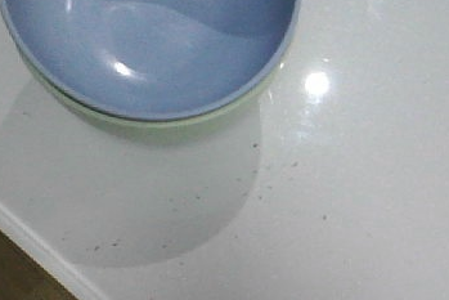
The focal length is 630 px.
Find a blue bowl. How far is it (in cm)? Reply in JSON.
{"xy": [153, 21], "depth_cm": 33.6}
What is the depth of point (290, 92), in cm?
35.1
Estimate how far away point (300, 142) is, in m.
0.340
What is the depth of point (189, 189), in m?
0.328
